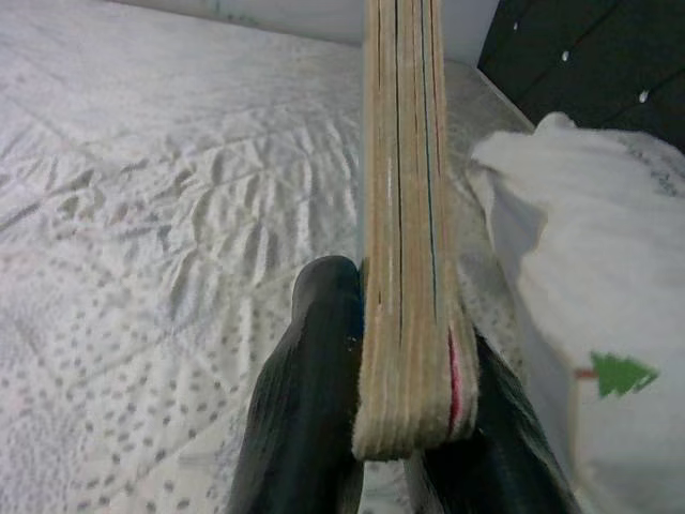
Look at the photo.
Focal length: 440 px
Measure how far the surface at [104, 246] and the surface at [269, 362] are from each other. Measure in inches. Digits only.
19.5

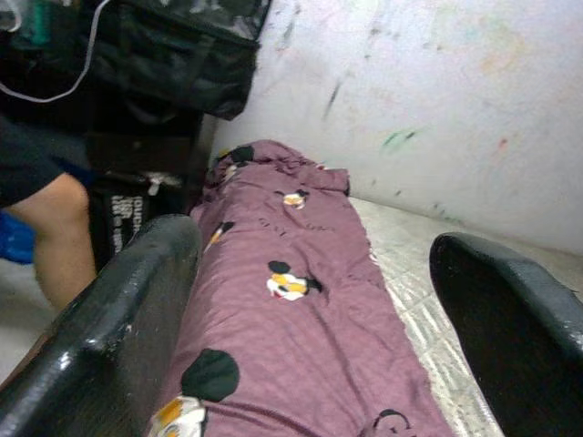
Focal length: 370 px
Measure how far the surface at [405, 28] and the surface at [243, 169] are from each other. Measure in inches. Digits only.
30.3

